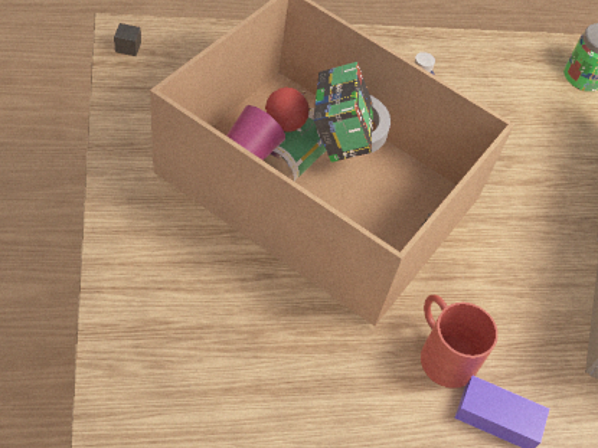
Query: How much is the distance from the block at 127,39 to the spot at 356,294?
(a) 13.7 centimeters
(b) 57.3 centimeters
(c) 6.7 centimeters
(d) 28.0 centimeters
Result: (b) 57.3 centimeters
Query: I'd like the distance from the camera to the block at 127,39.
(a) 71.2 centimeters
(b) 134.3 centimeters
(c) 37.8 centimeters
(d) 20.0 centimeters
Result: (b) 134.3 centimeters
Query: Guess how far the jar at 594,56 is from the lens.
(a) 274.6 centimeters
(b) 70.6 centimeters
(c) 139.2 centimeters
(d) 35.8 centimeters
Result: (c) 139.2 centimeters
Query: Is the spot at 317,46 more distant from the camera than 200 centimeters?
(a) No
(b) Yes
Result: (a) No
